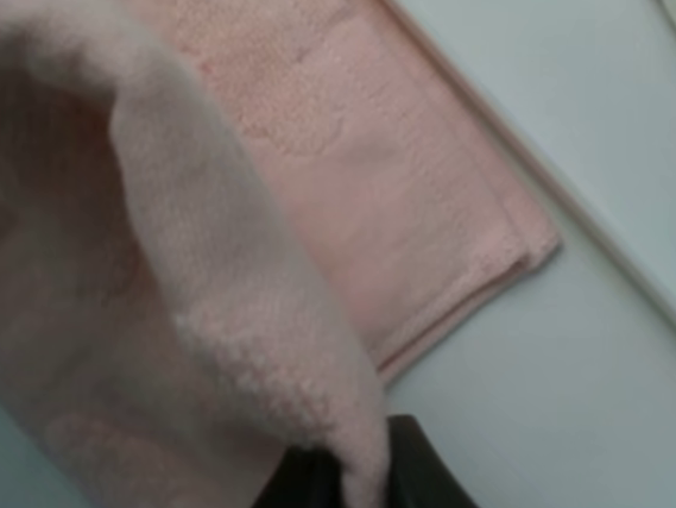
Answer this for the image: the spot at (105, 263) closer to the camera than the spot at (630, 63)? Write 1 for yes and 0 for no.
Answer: 1
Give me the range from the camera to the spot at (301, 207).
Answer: The distance between the lens and the spot at (301, 207) is 176 mm.
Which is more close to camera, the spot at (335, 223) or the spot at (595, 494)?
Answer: Of the spot at (595, 494) and the spot at (335, 223), the one nearer the lens is the spot at (595, 494).
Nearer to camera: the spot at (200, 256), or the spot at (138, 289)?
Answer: Of the spot at (200, 256) and the spot at (138, 289), the camera is closer to the spot at (200, 256).
